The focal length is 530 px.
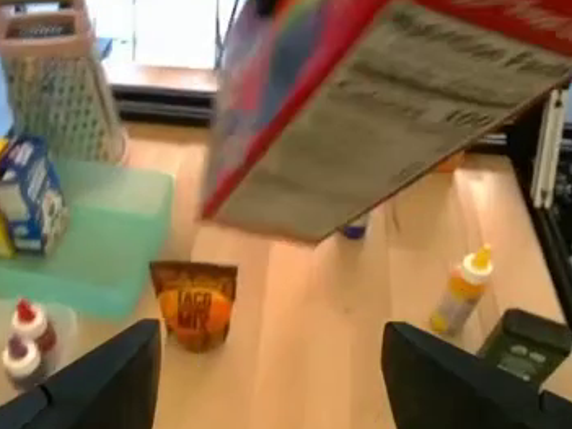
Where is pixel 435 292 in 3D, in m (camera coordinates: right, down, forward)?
(0.169, 0.090, 0.622)

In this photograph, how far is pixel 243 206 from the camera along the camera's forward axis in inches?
5.84

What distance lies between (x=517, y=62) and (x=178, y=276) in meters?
0.407

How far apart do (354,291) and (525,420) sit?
0.550m

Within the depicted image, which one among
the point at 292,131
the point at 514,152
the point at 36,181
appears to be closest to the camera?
the point at 292,131

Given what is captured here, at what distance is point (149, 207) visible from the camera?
655mm

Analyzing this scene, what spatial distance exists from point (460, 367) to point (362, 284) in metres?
0.541

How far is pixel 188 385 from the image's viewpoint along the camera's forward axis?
50.4cm

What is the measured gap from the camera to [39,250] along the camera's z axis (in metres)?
0.589

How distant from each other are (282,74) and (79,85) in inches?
23.77

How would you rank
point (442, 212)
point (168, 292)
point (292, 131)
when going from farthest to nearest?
point (442, 212) → point (168, 292) → point (292, 131)

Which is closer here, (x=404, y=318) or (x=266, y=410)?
(x=266, y=410)

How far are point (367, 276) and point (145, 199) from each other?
0.936 ft

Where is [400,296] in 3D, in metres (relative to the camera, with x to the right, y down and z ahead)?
(0.127, 0.093, 0.613)

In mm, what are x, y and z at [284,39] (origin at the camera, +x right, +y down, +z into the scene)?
(-1, -37, 116)

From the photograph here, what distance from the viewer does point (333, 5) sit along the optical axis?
0.093 metres

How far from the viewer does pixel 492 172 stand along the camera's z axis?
2.606 feet

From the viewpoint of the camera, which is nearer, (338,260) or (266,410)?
(266,410)

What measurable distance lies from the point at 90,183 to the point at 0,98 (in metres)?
2.035

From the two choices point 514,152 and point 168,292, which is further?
point 514,152

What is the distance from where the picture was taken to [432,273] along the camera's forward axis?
0.643 meters

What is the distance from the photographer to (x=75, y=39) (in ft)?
1.988

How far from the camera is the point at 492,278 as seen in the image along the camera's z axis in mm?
646
